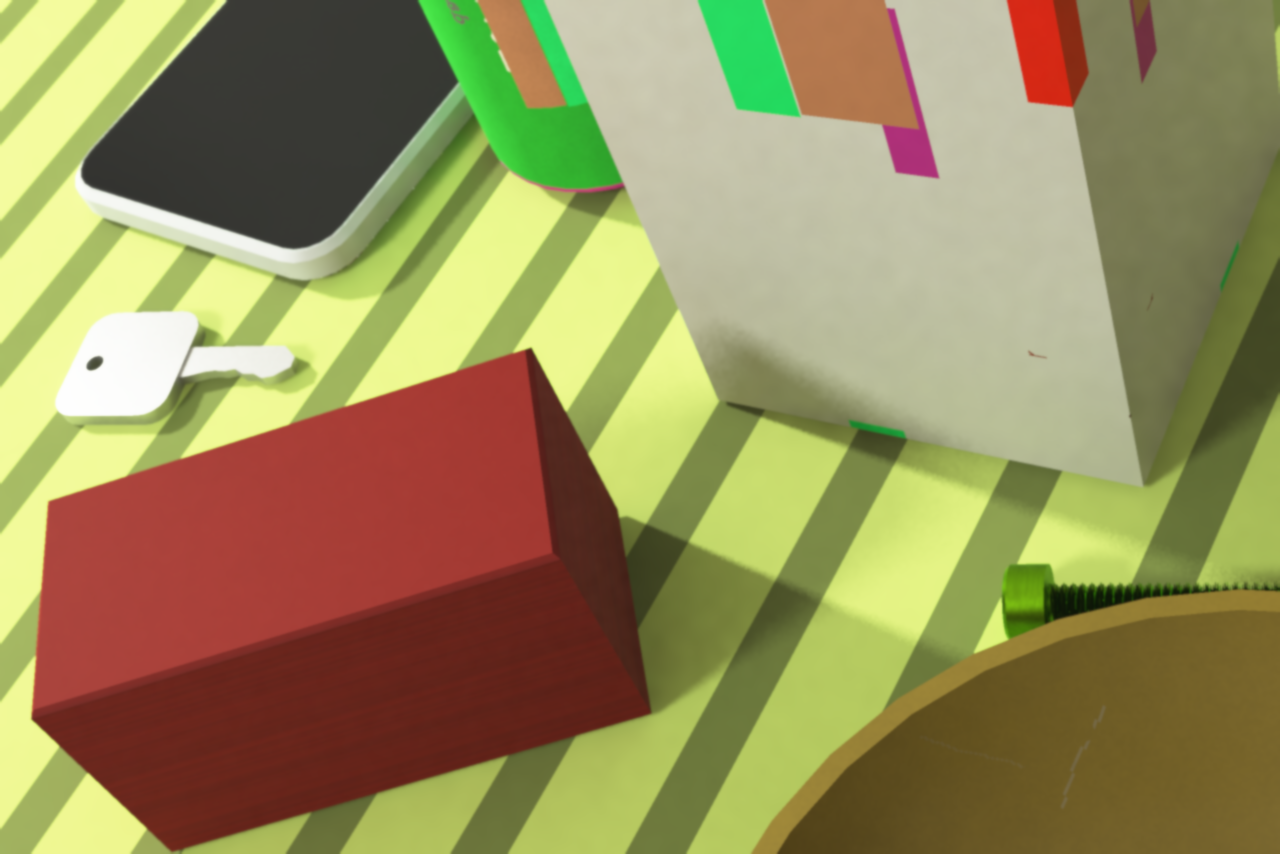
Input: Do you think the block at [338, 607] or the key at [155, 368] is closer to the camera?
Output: The block
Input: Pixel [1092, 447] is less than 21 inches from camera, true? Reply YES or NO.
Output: YES
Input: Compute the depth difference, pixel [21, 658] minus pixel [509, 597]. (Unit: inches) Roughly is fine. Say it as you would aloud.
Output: Three inches
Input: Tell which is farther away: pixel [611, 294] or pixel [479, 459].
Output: Pixel [611, 294]
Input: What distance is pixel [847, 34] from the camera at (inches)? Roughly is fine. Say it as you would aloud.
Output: Ten inches
